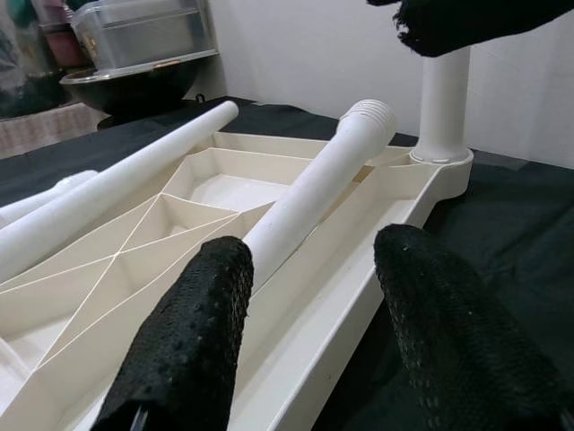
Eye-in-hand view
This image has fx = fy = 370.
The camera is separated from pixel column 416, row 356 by 73 mm.
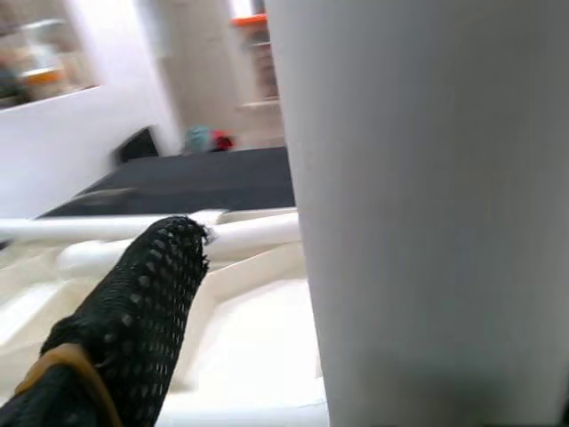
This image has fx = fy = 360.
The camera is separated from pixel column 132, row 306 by 64 mm.
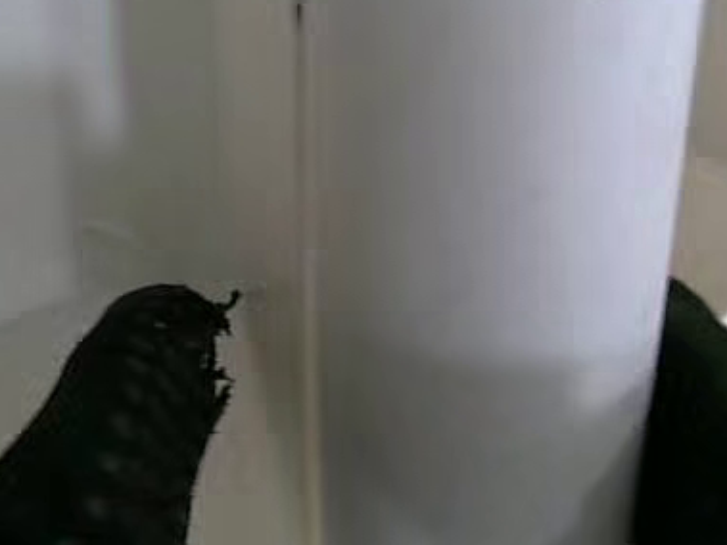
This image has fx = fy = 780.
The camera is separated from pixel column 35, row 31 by 93 mm.
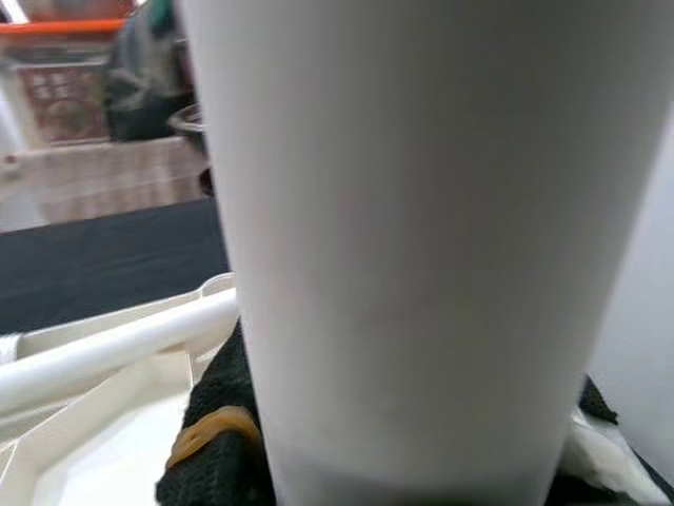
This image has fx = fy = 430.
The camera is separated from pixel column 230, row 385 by 68 mm.
